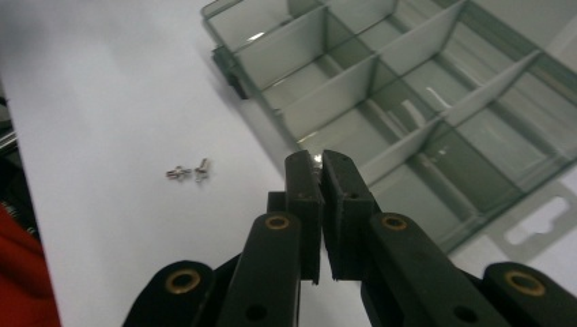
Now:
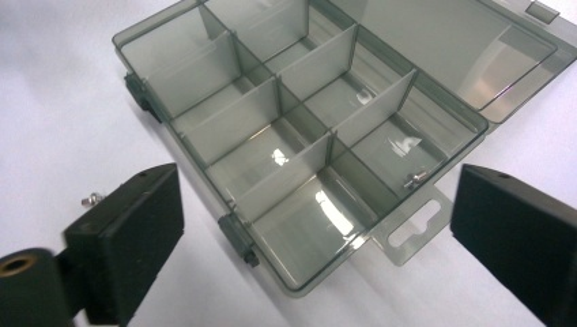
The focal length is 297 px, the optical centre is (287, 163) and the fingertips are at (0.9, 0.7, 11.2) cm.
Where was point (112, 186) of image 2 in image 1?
[193, 160]
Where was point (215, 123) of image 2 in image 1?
[310, 101]
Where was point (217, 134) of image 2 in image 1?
[306, 112]
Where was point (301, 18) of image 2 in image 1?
out of view
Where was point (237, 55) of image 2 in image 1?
[325, 31]
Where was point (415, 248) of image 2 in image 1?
[538, 246]
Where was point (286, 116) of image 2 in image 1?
[373, 98]
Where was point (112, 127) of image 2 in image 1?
[192, 101]
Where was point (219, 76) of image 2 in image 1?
[303, 54]
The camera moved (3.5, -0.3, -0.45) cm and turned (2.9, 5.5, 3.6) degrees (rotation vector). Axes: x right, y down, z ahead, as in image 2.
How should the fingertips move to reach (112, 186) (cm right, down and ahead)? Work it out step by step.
Same point in image 1: (193, 160)
Lens distortion: small
With the camera's turn undone = (193, 160) rotated by (-2.9, -5.5, -3.6) degrees = (161, 182)
Disparity in x = 161 − 112 = 49 px
Pixels from centre = 161 − 287 = -126 px
Depth = (focal length × move right − pixels from centre × move ahead) / disparity = (297 × 3.5 − (-126) × (-0.45)) / 49 = (1039.5 − 56.7) / 49 = 982.8 / 49 = 20.1 cm
Right of the camera ≈ -12.0 cm
Down from the camera ≈ 1.6 cm
Offset = (right, down, depth) − fingertips = (-12.0, 1.6, 20.1) − (0.9, 0.7, 11.2) = (-12.9, 0.9, 8.9) cm
Between the fingers? no
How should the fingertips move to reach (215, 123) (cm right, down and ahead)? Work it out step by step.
Same point in image 1: (310, 101)
Lens distortion: small
With the camera's turn undone = (310, 101) rotated by (-2.9, -5.5, -3.6) degrees = (278, 116)
Disparity in x = 278 − 215 = 63 px
Pixels from centre = 278 − 287 = -9 px
Depth = (focal length × move right − pixels from centre × move ahead) / disparity = (297 × 3.5 − (-9) × (-0.45)) / 63 = (1039.5 − 4.05) / 63 = 1035.45 / 63 = 16.4 cm
Right of the camera = (x − centre x) × depth / focal length = (215 − 287) × 16.4 / 297 = -4.0 cm
Down from the camera = (y − centre y) × depth / focal length = (123 − 163) × 16.4 / 297 = -2.2 cm
Offset = (right, down, depth) − fingertips = (-4.0, -2.2, 16.4) − (0.9, 0.7, 11.2) = (-4.9, -2.9, 5.2) cm
Between the fingers? no
